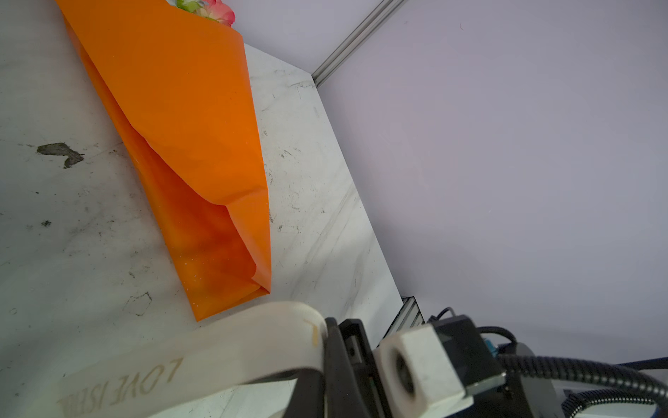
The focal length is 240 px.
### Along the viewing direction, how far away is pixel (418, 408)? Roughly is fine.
about 4 inches

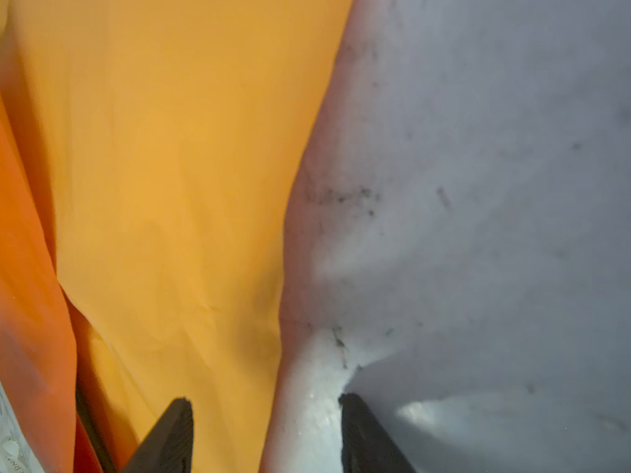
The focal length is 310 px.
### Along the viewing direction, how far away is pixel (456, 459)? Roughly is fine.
about 3 inches

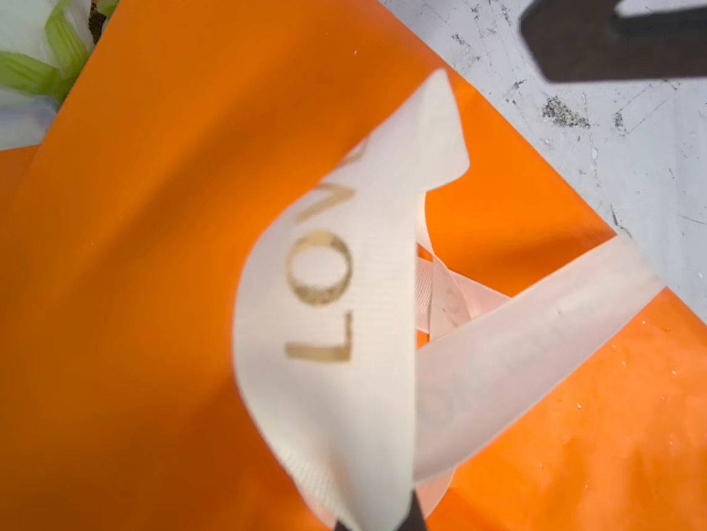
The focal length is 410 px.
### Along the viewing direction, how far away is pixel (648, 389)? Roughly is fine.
about 6 inches

